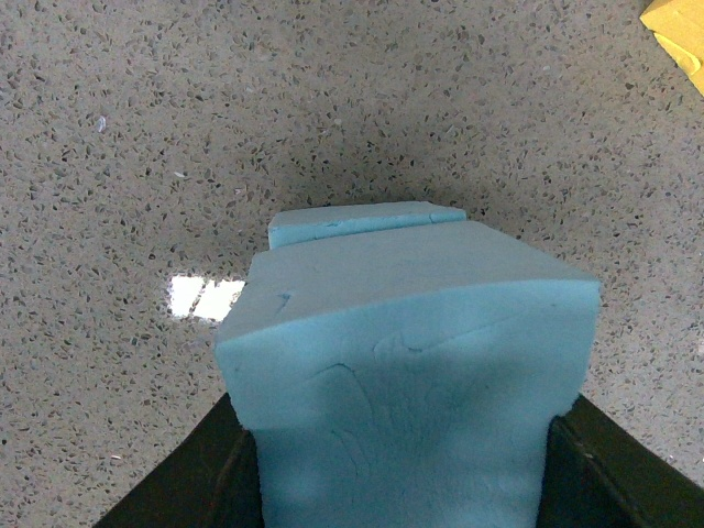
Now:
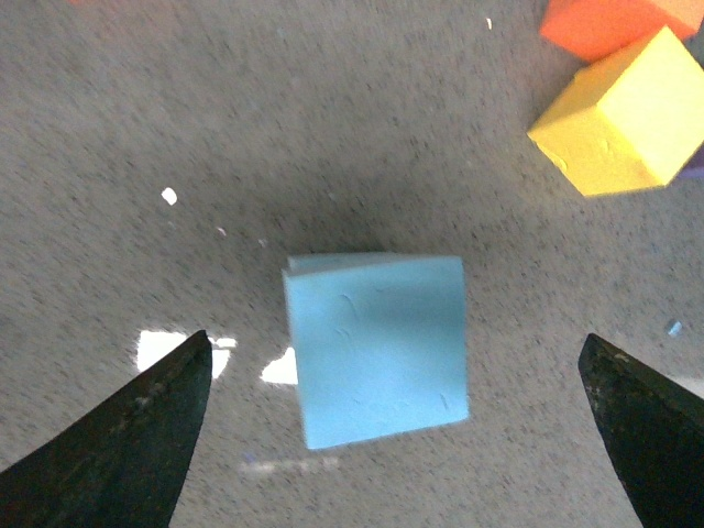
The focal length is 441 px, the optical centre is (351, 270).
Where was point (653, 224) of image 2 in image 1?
out of view
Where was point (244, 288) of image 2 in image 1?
[218, 258]
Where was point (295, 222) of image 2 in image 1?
[286, 163]
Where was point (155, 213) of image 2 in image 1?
[86, 154]
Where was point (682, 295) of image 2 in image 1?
out of view
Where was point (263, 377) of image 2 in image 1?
hidden
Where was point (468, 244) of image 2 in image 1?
[538, 192]
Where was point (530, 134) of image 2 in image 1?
[646, 19]
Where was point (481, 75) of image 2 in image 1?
out of view
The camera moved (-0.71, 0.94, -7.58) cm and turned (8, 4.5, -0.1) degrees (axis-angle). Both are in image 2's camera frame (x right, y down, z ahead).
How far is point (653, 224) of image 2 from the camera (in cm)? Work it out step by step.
Same point in image 1: out of view, so can't triangulate
Depth by eye ≈ 29.3 cm
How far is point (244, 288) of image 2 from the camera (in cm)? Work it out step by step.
Same point in image 1: (218, 258)
Lens distortion: small
Without the rotation = (218, 258) rotated by (-8, -4.5, 0.1) degrees = (178, 320)
Shift in x = 178 − 244 = -66 px
Pixels from centre = 178 − 351 = -173 px
Depth = (focal length × move right − pixels from centre × move ahead) ÷ shift = (441 × (-0.71) − (-173) × (-7.58)) ÷ (-66) = (-313.11 − 1311.34) ÷ (-66) = -1624.45 ÷ (-66) = 24.6 cm
